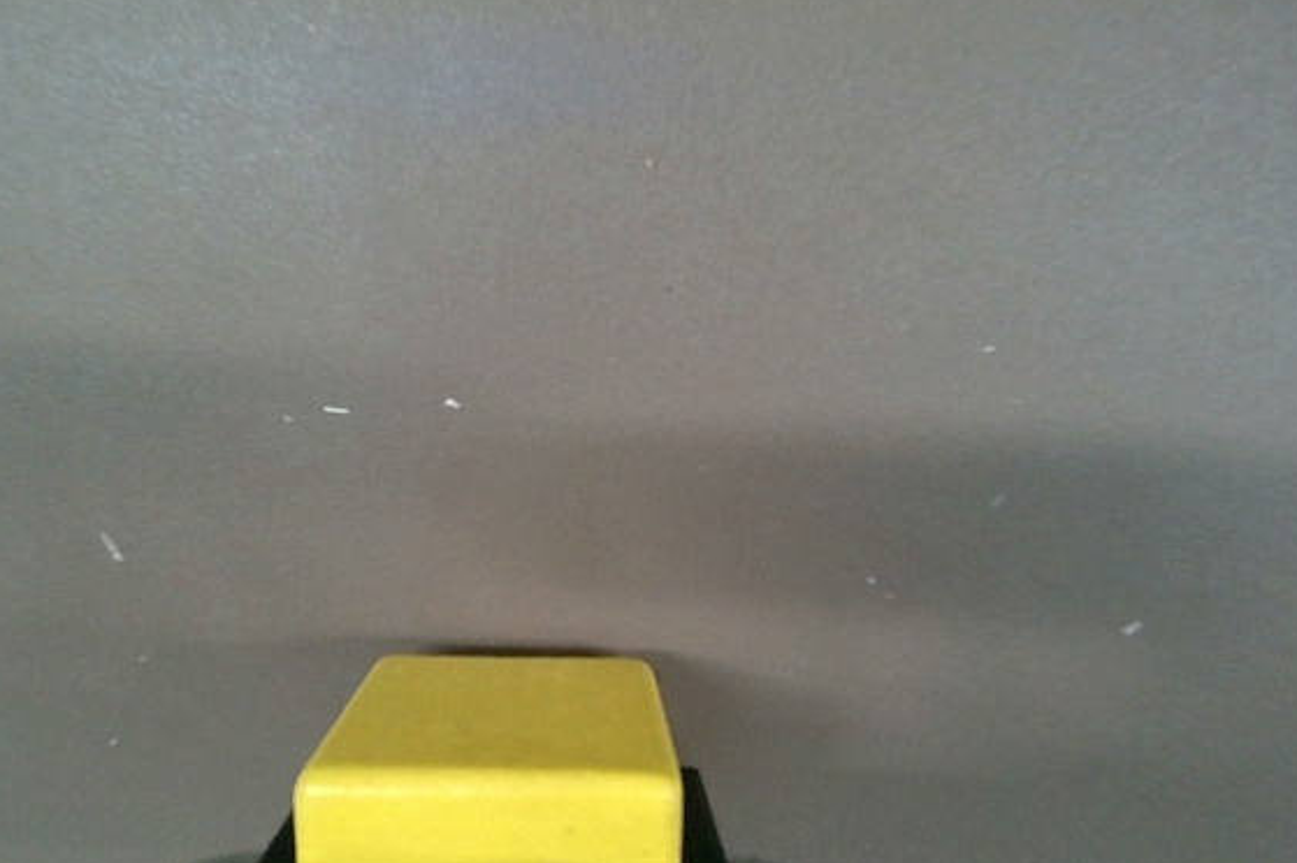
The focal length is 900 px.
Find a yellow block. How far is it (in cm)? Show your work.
Position in the image: (488, 801)
Opposite edges: (298, 850), (678, 850)
Size in the image = 678 - 298 = 380 px
Actual size ≈ 5.0 cm
Depth = focal length × actual size / size in the image = 900 × 5.0 / 380 = 11.8 cm
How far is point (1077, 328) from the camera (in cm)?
15.3
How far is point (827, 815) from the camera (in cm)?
17.7
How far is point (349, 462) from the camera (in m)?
0.168
